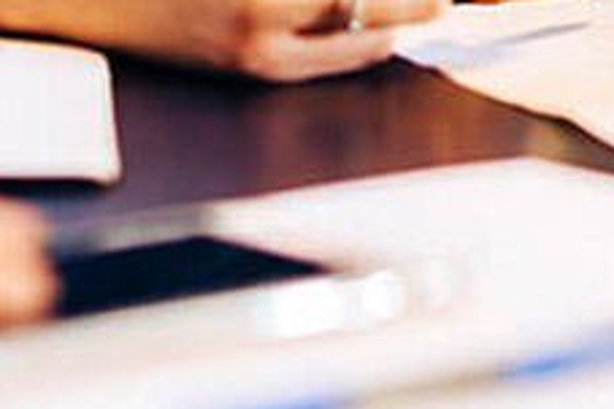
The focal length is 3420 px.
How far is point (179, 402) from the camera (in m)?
0.80
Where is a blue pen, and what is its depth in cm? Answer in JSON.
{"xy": [515, 369], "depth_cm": 80.8}
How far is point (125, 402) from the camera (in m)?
0.80
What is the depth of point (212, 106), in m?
1.06
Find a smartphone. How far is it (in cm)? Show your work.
Position in the image: (166, 272)
Edge pixels: (58, 280), (325, 264)
Span in the image = sqrt((325 - 58)^2 + (280 - 264)^2) = 267 px
Physical span: about 6.8 cm
Distance from the camera = focal length * physical span / span in the image = 3420 * 6.8 / 267 = 87.1 cm
